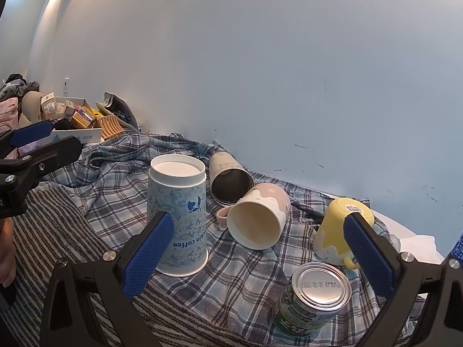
### Please work out how wide the pink mug is. Tell me briefly.
8 cm or so.

### Give an estimate of the distance between the tin can at (x=311, y=299) and the pink mug at (x=258, y=217). Answer in a sentence.
My estimate is 15 cm.

### Figure out the length of the pink mug. Answer in a sentence.
I'd guess 11 cm.

